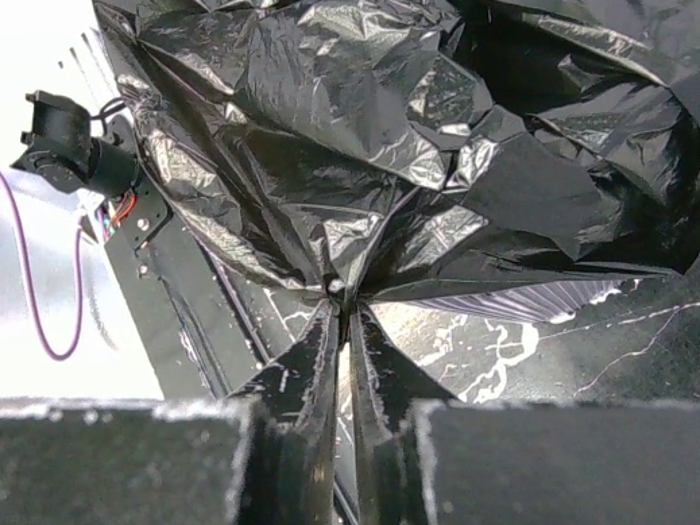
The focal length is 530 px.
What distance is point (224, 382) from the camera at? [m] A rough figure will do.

around 0.53 meters

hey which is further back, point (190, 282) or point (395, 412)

point (190, 282)

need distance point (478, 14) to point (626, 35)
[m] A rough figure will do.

around 0.04 meters

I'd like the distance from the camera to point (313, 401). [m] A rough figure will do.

around 0.08 meters

